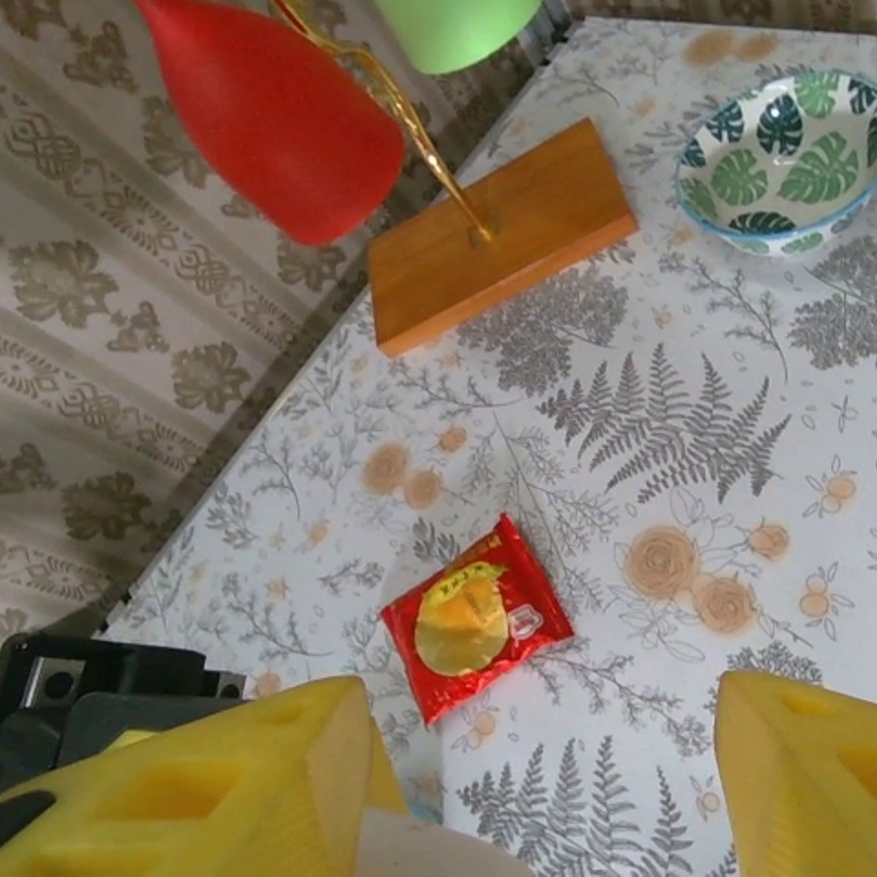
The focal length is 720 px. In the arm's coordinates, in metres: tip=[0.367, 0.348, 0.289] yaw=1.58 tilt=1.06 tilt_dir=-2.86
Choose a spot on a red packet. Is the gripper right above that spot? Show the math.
Red packet: at (475, 618)
Where the gripper would land: (819, 822)
Offset right in the image: about -0.160 m
Offset up in the image: about 0.108 m
Image right, in the arm's axes = (cos(yaw), sin(yaw)) = (cos(1.58), sin(1.58)) = (-0.009, 1.000)
Image up, in the arm's axes = (-sin(yaw), cos(yaw)) = (-1.000, -0.009)
Move = offset right * image right + offset up * image up = -0.160 * (-0.009, 1.000) + 0.108 * (-1.000, -0.009) = (-0.107, -0.161) m
New position = tip + move = (0.367, 0.348) + (-0.107, -0.161) = (0.260, 0.187) m
Length of the move = sqrt((-0.107)^2 + (-0.161)^2) = 0.193 m
Lined up (within 0.02 m)? 0.193 >= 0.02, so no
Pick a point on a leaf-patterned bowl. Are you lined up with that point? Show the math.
Leaf-patterned bowl: at (790, 147)
Where the gripper would land: (819, 822)
Offset right in the image: about 0.066 m (measured parallel to the ground, though from here the point appears left of the landing spot)
Offset up in the image: about 0.369 m
Image right, in the arm's axes = (cos(yaw), sin(yaw)) = (cos(1.58), sin(1.58)) = (-0.009, 1.000)
Image up, in the arm's axes = (-sin(yaw), cos(yaw)) = (-1.000, -0.009)
Move = offset right * image right + offset up * image up = 0.066 * (-0.009, 1.000) + 0.369 * (-1.000, -0.009) = (-0.370, 0.063) m
New position = tip + move = (0.367, 0.348) + (-0.370, 0.063) = (-0.003, 0.411) m
Length of the move = sqrt((-0.370)^2 + 0.063^2) = 0.375 m
Lined up (within 0.02 m)? 0.375 >= 0.02, so no
